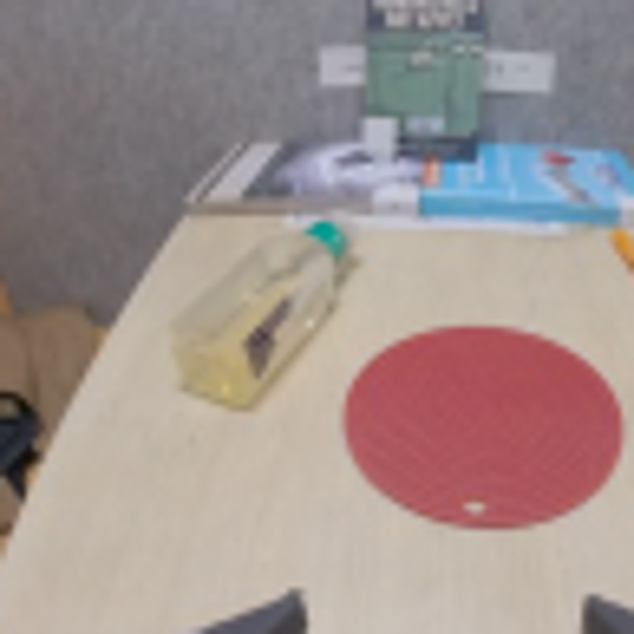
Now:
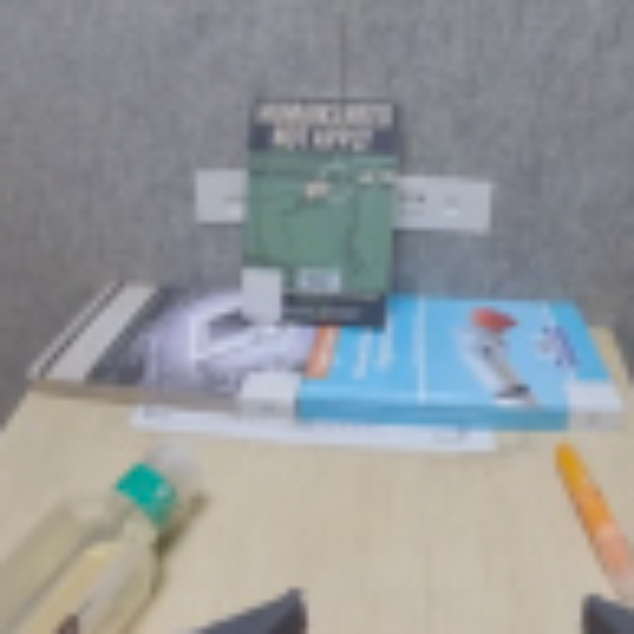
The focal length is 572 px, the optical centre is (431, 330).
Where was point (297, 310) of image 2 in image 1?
[408, 148]
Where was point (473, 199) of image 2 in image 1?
[540, 68]
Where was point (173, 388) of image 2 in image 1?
[317, 199]
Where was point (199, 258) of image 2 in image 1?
[319, 117]
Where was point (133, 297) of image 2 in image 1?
[264, 149]
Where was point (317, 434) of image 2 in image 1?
[434, 223]
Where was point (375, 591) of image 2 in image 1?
[494, 302]
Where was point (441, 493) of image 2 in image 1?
[531, 255]
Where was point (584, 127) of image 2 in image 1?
[622, 15]
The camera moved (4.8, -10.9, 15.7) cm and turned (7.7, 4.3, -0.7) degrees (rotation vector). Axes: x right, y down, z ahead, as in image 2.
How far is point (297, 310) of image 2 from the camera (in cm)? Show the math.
Match in image 1: (408, 148)
Lens distortion: too large to triangulate
Estimated depth ≈ 52.0 cm
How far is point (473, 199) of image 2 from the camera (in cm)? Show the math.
Match in image 1: (540, 68)
Lens distortion: too large to triangulate
Estimated depth ≈ 54.0 cm
